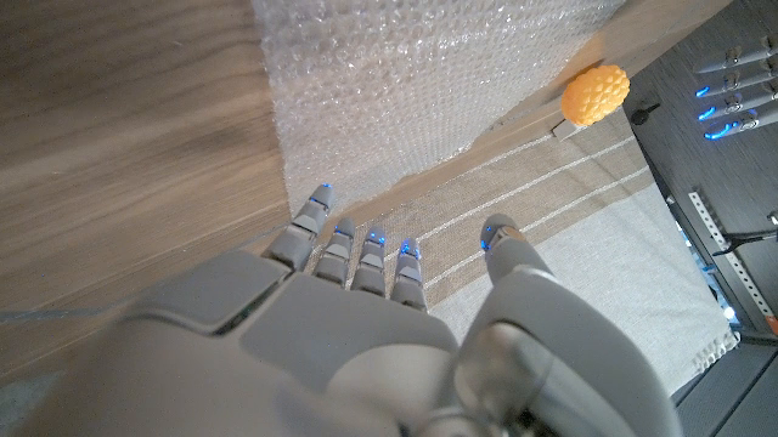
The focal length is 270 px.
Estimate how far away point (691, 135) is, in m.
1.61
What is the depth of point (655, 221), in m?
0.92
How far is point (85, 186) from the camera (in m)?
0.17
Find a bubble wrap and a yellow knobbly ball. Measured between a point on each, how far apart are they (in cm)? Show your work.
Bubble wrap: pixel (398, 73), depth ≈ 22.0 cm
Yellow knobbly ball: pixel (598, 90), depth ≈ 46.3 cm
Offset across the image ≈ 36.2 cm
Depth offset = 46.3 − 22.0 = 24.3 cm
Total distance = √(offset across the image² + depth offset²) = √(36.2² + 24.3²) = 43.6 cm
